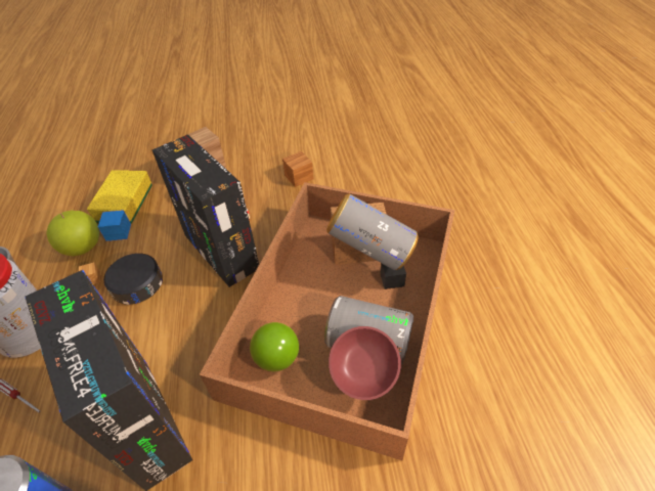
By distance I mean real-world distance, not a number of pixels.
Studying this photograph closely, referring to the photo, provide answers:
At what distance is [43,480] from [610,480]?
63.0 cm

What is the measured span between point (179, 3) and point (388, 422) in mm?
1581

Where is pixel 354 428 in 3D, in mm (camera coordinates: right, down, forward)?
(31, 212, 532)

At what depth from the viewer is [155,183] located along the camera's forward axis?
0.937 meters

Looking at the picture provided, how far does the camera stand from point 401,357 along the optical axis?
59.9cm

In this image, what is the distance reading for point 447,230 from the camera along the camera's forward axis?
0.714m

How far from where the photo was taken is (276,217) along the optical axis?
857mm

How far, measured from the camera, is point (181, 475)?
0.559 m

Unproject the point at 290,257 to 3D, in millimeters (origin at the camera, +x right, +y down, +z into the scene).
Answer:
(-64, 20, 785)

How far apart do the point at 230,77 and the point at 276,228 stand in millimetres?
595

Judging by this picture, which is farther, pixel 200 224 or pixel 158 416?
pixel 200 224

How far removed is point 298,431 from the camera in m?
0.590

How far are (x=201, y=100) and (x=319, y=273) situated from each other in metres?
0.643

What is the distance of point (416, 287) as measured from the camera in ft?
2.400

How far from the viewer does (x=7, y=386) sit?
0.636 meters

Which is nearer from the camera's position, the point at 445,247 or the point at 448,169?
the point at 445,247
